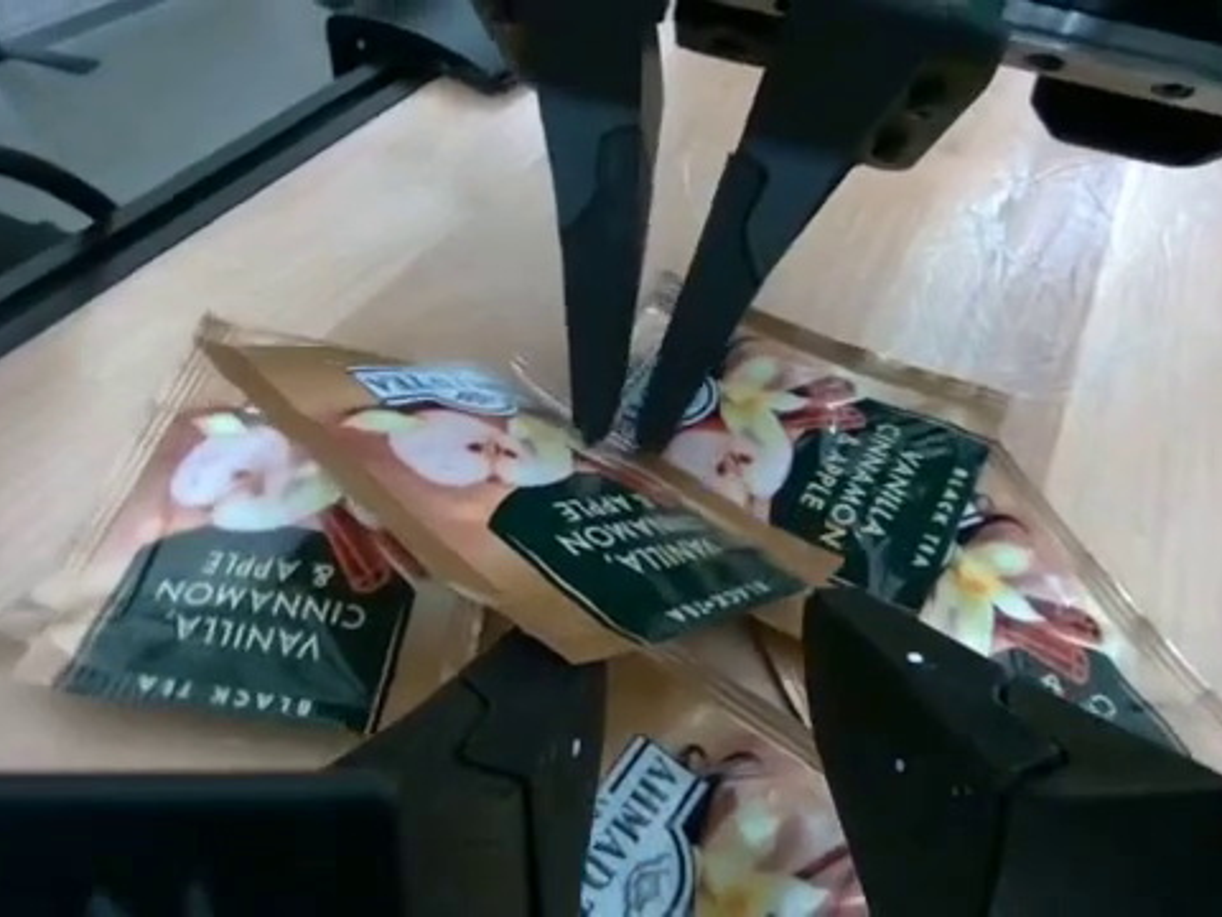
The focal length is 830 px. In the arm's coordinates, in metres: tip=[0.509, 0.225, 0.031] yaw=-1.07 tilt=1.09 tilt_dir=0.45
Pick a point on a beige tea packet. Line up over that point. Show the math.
Beige tea packet: pixel (714, 841)
Where the gripper would land: (703, 602)
Error right in the image ≈ 0.003 m
Error up in the image ≈ -0.023 m
Image right, in the arm's axes = (cos(yaw), sin(yaw)) = (cos(-1.07), sin(-1.07)) = (0.480, -0.877)
Image up, in the arm's axes = (-sin(yaw), cos(yaw)) = (0.877, 0.480)
Move = error right × image right + error up × image up = 0.003 × (0.480, -0.877) + (-0.023) × (0.877, 0.480) = (-0.019, -0.014) m
Target = tip + move = (0.509, 0.225) + (-0.019, -0.014) = (0.490, 0.211) m
Distance to move = √((-0.019)² + (-0.014)²) = 0.024 m
Already lined up (within 0.02 m)? 0.024 ≥ 0.02, so no
